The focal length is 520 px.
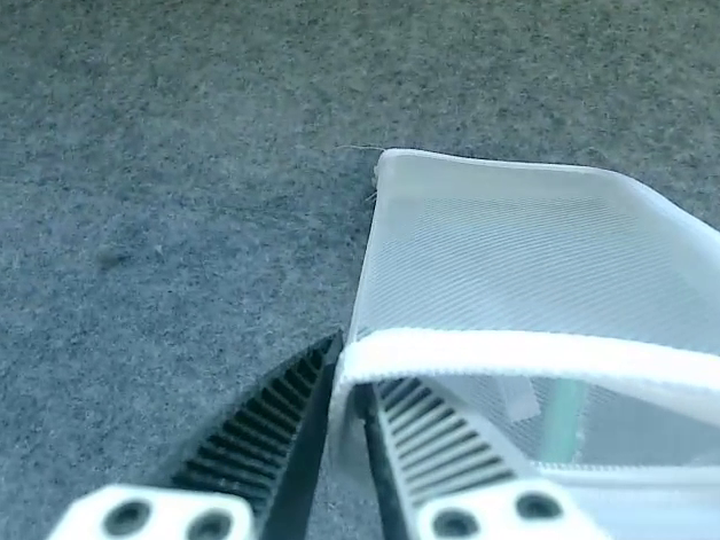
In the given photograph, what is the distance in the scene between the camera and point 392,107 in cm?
31.6

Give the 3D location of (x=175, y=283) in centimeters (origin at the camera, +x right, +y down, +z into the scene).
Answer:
(-10.3, 0.8, 29.1)

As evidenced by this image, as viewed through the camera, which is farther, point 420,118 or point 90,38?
point 90,38

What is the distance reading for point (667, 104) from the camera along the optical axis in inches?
11.81

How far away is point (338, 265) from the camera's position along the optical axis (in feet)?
0.934

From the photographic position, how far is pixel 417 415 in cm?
10.2

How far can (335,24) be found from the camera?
13.45 inches

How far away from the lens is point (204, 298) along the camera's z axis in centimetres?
28.6

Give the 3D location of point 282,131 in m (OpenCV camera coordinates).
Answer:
(-0.047, -0.085, 0.318)

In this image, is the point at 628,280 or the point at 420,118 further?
the point at 420,118

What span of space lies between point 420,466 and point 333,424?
1.33 inches

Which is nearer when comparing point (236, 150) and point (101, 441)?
point (101, 441)

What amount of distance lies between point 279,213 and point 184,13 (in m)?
0.172

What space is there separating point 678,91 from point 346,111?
19.5 centimetres

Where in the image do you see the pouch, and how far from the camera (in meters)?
(509, 245), 0.262 meters

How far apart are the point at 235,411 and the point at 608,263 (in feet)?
0.710

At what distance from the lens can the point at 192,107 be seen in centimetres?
33.0

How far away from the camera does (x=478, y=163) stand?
28.3 cm
